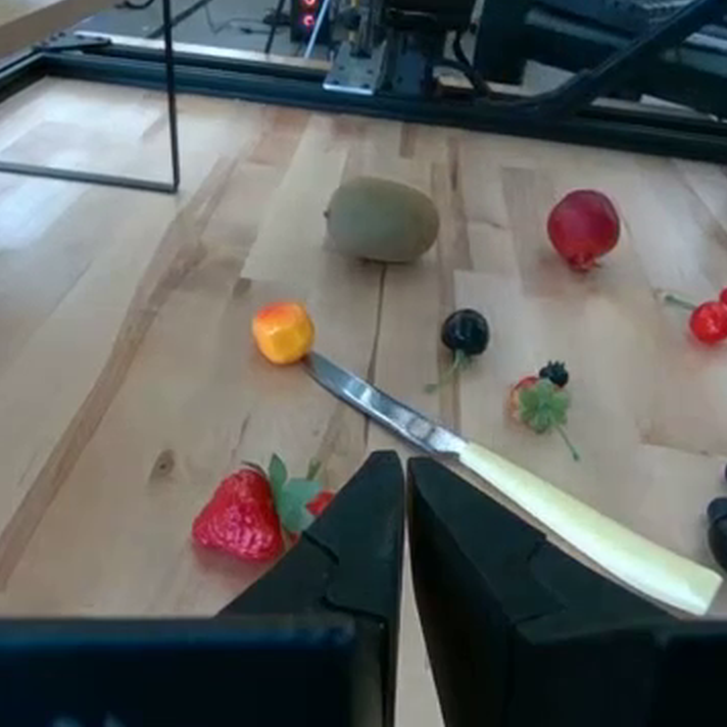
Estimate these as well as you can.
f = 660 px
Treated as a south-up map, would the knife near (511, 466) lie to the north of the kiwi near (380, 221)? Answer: Yes.
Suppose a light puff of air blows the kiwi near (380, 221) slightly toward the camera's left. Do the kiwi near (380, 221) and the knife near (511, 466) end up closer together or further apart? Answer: Further apart.
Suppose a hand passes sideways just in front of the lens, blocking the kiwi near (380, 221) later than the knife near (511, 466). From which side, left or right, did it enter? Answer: Right.
